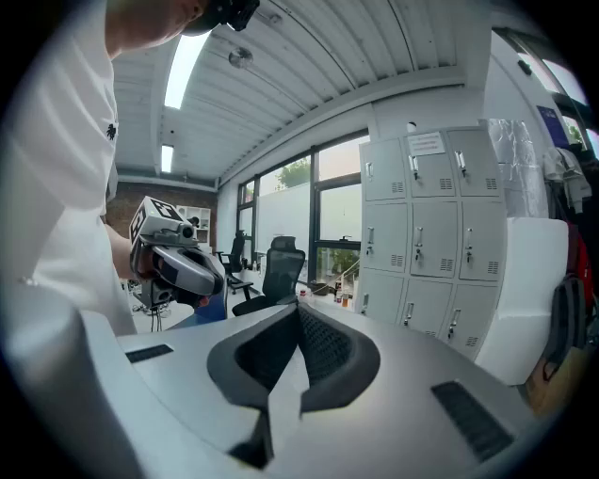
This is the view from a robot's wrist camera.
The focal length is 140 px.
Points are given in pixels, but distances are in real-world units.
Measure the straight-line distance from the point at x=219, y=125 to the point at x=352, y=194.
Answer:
roughly 2.36 m
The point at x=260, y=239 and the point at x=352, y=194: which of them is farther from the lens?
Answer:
The point at x=260, y=239 is further away.
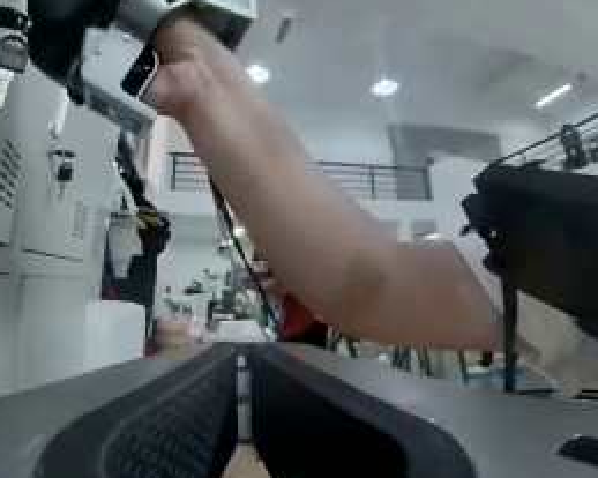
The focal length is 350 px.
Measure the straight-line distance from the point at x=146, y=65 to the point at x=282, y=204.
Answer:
roughly 0.14 m
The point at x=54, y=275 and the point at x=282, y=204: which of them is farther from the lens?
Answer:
The point at x=54, y=275 is further away.
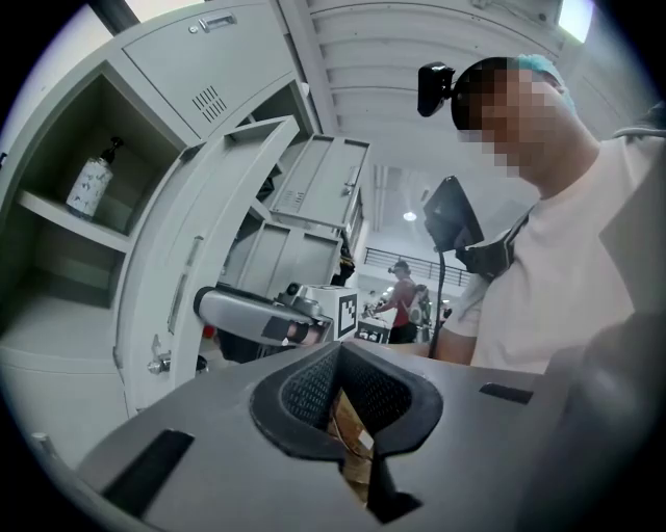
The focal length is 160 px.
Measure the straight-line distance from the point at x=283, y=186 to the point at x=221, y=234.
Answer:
roughly 0.47 m
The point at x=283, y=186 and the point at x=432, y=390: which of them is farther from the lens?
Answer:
The point at x=283, y=186 is further away.
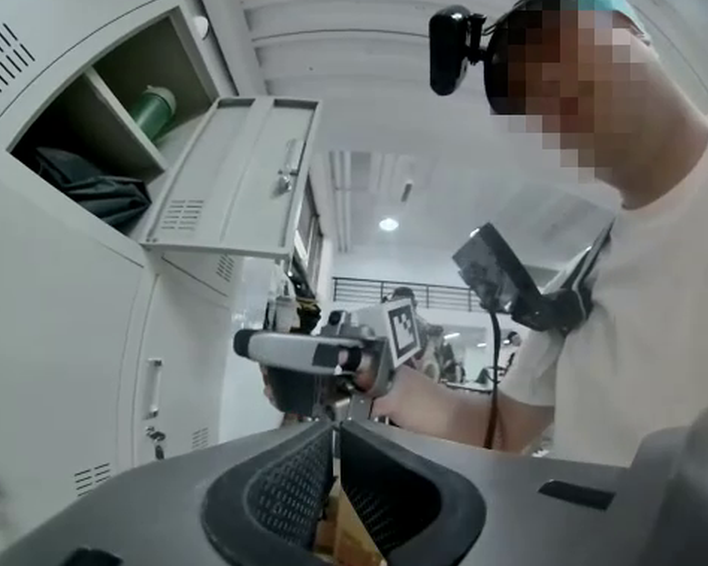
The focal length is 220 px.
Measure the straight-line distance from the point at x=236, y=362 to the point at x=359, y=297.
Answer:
roughly 5.84 m
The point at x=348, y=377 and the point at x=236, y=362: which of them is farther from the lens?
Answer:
The point at x=236, y=362 is further away.
